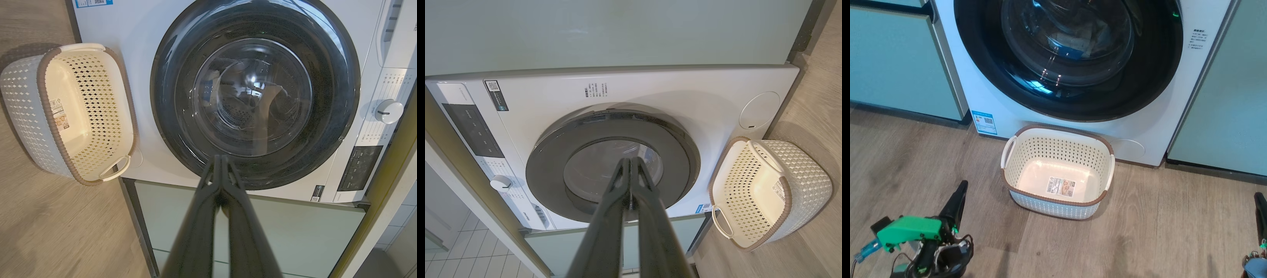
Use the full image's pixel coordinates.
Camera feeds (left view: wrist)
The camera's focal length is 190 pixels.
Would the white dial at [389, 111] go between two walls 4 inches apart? yes
